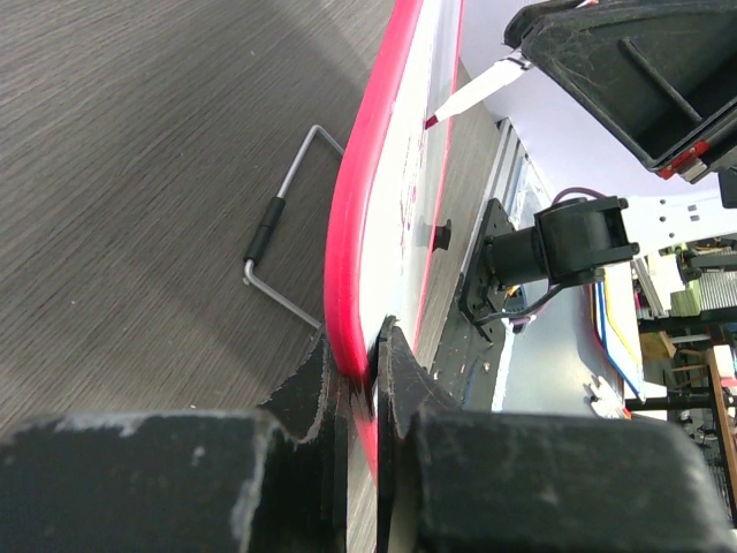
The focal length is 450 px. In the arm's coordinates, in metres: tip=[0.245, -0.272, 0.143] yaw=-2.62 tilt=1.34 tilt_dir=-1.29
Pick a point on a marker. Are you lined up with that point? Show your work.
Marker: at (508, 69)
Spot straight below the gripper: (176, 377)
Offset right in the picture ≈ 0.033 m
Offset up in the picture ≈ 0.104 m
Picture right, in the arm's axes = (cos(yaw), sin(yaw)) = (cos(-2.62), sin(-2.62)) = (-0.867, -0.498)
Picture up, in the arm's axes = (-sin(yaw), cos(yaw)) = (0.498, -0.867)
Move = offset right × picture right + offset up × picture up = 0.033 × (-0.867, -0.498) + 0.104 × (0.498, -0.867) = (0.023, -0.107) m
New position = tip + move = (0.245, -0.272) + (0.023, -0.107) = (0.268, -0.379) m
Length of the move = √(0.023² + (-0.107)²) = 0.109 m
Lined up (within 0.02 m)? 0.109 ≥ 0.02, so no
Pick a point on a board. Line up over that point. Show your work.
Board: at (364, 219)
Spot straight below the gripper: (176, 377)
Offset right in the picture ≈ -0.049 m (as if seen from straight overhead; perspective puts the point's pixel right of the landing spot)
Offset up in the picture ≈ 0.005 m
Picture right, in the arm's axes = (cos(yaw), sin(yaw)) = (cos(-2.62), sin(-2.62)) = (-0.867, -0.498)
Picture up, in the arm's axes = (-sin(yaw), cos(yaw)) = (0.498, -0.867)
Move = offset right × picture right + offset up × picture up = -0.049 × (-0.867, -0.498) + 0.005 × (0.498, -0.867) = (0.045, 0.020) m
New position = tip + move = (0.245, -0.272) + (0.045, 0.020) = (0.290, -0.252) m
Length of the move = √(0.045² + 0.020²) = 0.049 m
Lined up before moving (within 0.02 m)? 0.049 ≥ 0.02, so no
